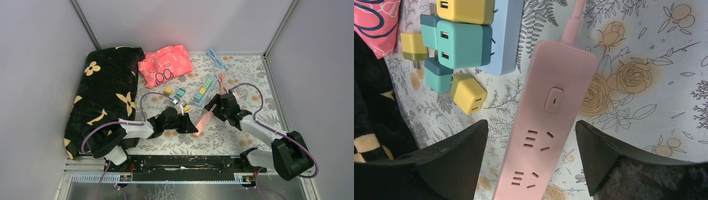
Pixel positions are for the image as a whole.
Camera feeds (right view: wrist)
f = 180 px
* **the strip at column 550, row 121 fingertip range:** 2.9 cm.
